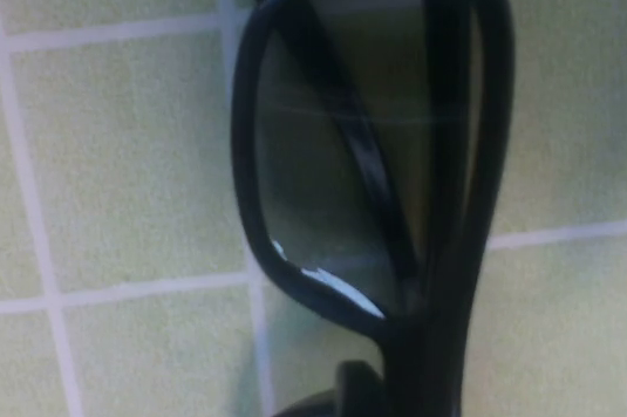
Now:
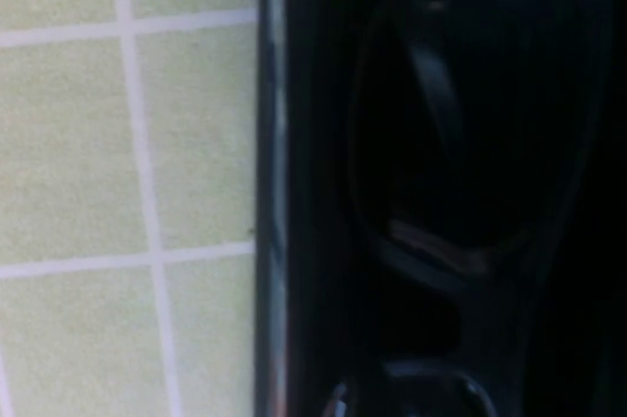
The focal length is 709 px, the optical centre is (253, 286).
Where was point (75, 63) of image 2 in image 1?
out of view
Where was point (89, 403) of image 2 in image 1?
out of view
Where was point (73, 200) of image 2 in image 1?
out of view
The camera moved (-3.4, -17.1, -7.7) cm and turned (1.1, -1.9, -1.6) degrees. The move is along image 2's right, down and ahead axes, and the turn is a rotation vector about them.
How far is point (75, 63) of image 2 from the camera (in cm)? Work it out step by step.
Same point in image 1: out of view, so can't triangulate
Depth ~ 14.2 cm
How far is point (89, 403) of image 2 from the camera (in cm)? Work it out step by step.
Same point in image 1: out of view, so can't triangulate
Depth ~ 16.8 cm
